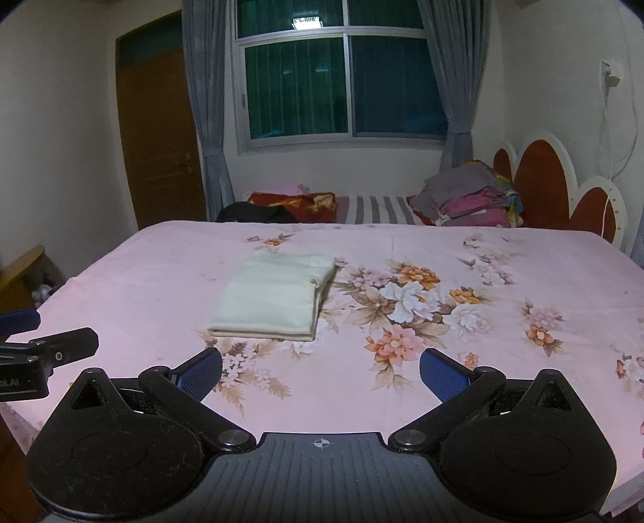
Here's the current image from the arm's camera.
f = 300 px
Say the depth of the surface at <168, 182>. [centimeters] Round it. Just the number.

201

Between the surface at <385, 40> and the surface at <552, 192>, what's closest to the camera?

surface at <552, 192>

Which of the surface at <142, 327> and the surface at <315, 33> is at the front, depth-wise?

surface at <142, 327>

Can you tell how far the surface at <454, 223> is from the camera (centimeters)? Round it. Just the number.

141

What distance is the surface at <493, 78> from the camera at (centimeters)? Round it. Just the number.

146

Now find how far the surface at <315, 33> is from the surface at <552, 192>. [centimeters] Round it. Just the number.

180

